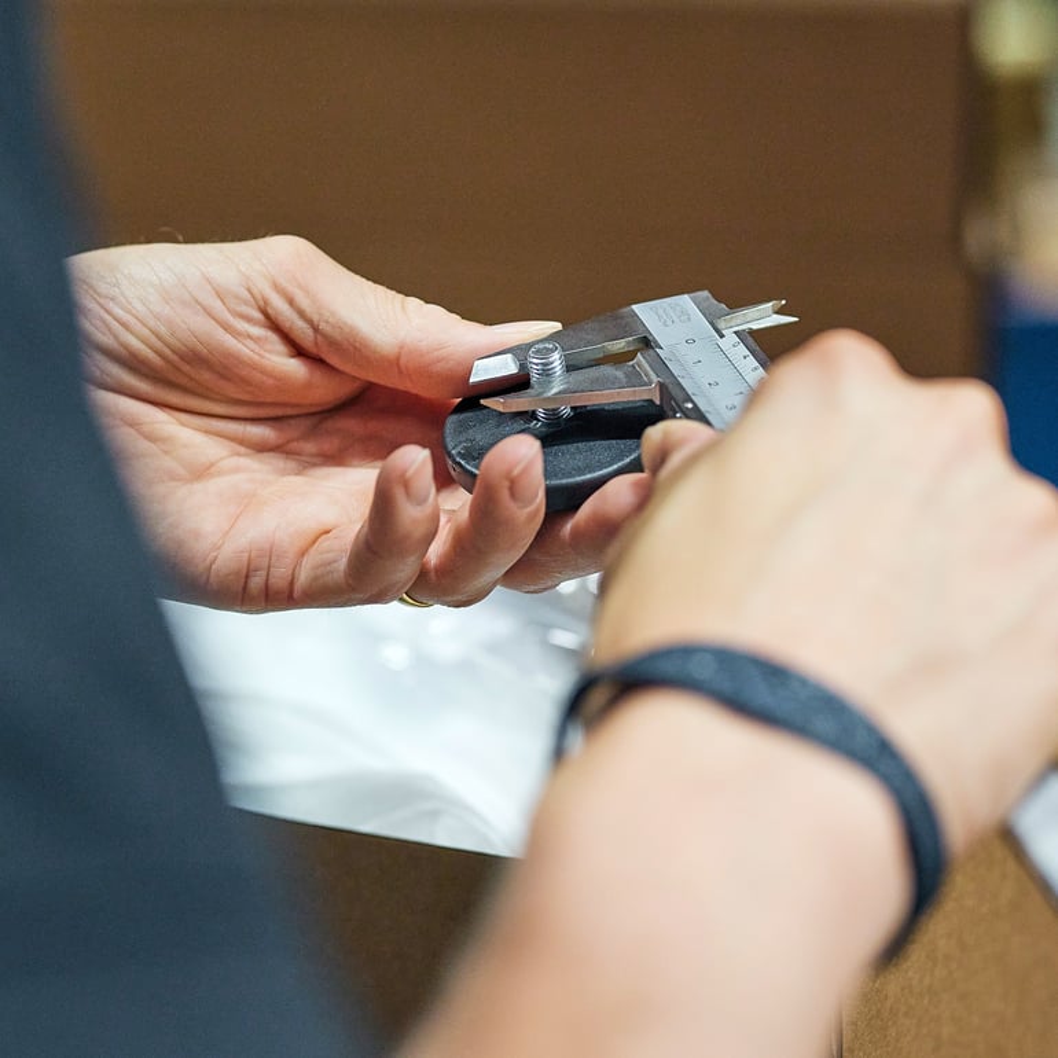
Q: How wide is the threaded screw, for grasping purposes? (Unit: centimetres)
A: ~0.9 cm.
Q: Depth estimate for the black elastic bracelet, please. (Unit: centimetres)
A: ~33.4 cm.
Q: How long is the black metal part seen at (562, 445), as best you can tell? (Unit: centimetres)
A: ~4.8 cm.
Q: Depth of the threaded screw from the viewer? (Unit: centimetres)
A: ~51.1 cm.
